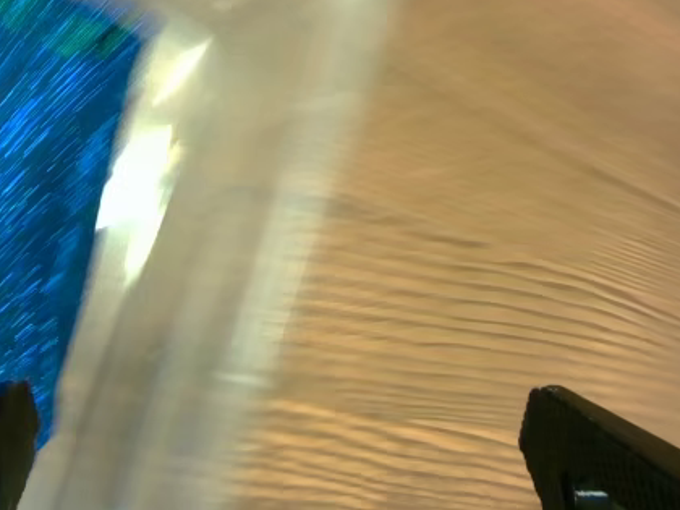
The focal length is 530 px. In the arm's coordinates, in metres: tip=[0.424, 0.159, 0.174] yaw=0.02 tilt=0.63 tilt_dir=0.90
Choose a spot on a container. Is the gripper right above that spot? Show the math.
Container: at (267, 0)
Spot straight below the gripper: (125, 303)
Gap right in the picture ≈ 0.074 m
Gap up in the picture ≈ 0.169 m
Picture right, in the arm's axes = (cos(yaw), sin(yaw)) = (cos(0.02), sin(0.02)) = (1.000, 0.020)
Picture up, in the arm's axes = (-sin(yaw), cos(yaw)) = (-0.020, 1.000)
Move = gap right × picture right + gap up × picture up = 0.074 × (1.000, 0.020) + 0.169 × (-0.020, 1.000) = (0.071, 0.170) m
Target = tip + move = (0.424, 0.159) + (0.071, 0.170) = (0.495, 0.329) m
Length of the move = √(0.071² + 0.170²) = 0.184 m
Lined up (within 0.02 m)? 0.184 ≥ 0.02, so no
